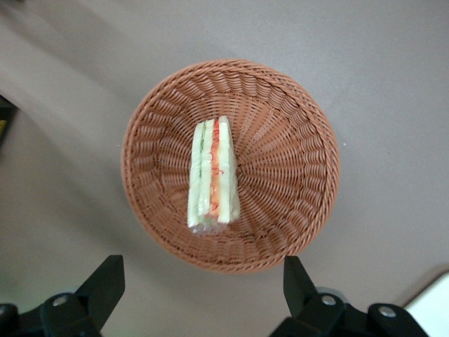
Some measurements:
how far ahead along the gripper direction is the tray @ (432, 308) 22.5 centimeters
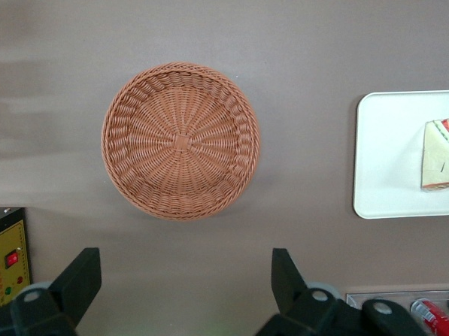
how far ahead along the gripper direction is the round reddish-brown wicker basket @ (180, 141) 42.7 centimeters
